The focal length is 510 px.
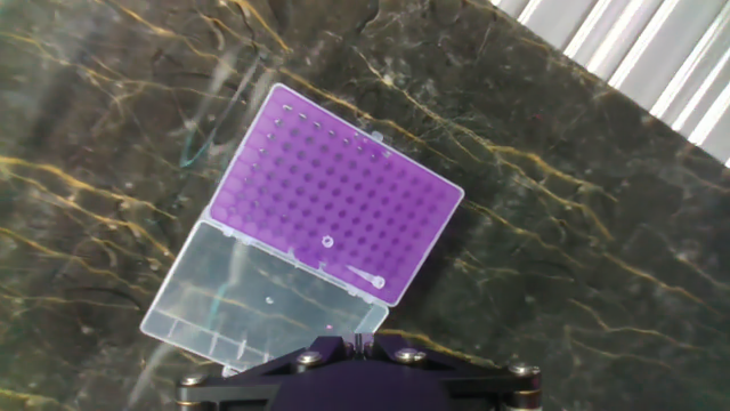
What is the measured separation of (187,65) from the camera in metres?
0.30

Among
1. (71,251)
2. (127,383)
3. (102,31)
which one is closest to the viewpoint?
(102,31)

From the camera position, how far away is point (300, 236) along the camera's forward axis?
28.7 cm

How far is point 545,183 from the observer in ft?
1.16

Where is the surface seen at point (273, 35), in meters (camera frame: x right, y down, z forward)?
(-0.055, -0.096, 0.300)

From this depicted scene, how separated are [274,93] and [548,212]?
20.7 centimetres

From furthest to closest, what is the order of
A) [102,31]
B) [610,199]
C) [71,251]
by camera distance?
[610,199] > [71,251] > [102,31]

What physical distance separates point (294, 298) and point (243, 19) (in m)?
0.18

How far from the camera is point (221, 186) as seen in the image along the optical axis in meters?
0.27

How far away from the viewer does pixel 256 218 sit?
0.28 metres

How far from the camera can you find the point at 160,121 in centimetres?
30.2

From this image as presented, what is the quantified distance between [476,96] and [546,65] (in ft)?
0.17

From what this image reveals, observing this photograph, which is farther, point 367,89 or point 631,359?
point 631,359

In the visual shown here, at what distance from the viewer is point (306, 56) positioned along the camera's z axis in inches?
12.07

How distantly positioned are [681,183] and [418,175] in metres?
0.21

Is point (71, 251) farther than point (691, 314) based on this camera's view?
No

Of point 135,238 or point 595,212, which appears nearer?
point 135,238

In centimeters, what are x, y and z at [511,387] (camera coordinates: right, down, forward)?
(3.3, 4.3, 11.9)

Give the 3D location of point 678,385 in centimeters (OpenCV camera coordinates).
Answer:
(24.9, 14.8, 41.5)

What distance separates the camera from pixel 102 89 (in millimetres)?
293

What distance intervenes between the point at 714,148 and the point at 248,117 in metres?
0.33

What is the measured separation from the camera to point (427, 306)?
14.26 inches

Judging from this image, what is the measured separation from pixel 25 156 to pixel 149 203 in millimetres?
71
